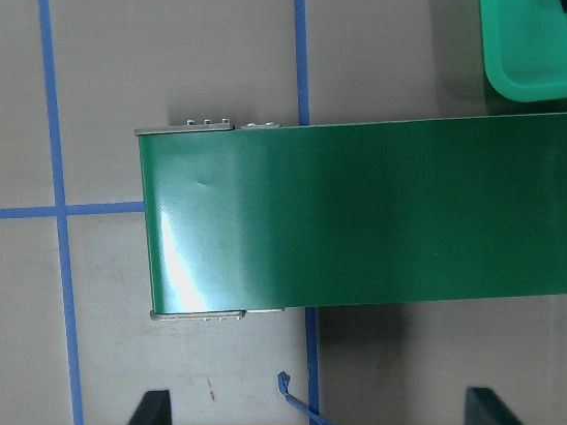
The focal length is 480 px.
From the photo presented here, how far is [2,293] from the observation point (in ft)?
1.557

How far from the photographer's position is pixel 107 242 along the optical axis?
0.469 metres

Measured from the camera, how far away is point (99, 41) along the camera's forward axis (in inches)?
17.92

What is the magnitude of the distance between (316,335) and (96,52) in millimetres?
345

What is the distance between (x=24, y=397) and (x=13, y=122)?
0.276m

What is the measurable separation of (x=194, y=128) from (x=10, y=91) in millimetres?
208

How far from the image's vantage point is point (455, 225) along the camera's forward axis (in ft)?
1.278

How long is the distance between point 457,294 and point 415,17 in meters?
0.256

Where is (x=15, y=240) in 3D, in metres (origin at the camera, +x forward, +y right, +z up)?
(0.470, -0.264, -0.028)

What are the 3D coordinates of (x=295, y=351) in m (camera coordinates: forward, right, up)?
(0.474, 0.012, -0.138)

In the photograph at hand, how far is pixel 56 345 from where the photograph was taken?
1.568 feet

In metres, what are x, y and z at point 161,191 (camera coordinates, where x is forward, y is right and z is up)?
(0.393, -0.100, 0.017)

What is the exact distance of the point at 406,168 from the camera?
38.7 cm

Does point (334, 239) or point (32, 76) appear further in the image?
point (32, 76)

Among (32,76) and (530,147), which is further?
(32,76)

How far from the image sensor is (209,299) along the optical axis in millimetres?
397

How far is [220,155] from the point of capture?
1.278ft

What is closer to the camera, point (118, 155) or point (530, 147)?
point (530, 147)

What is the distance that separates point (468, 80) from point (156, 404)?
0.420m

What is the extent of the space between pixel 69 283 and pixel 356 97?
1.093ft

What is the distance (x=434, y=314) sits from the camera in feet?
1.535
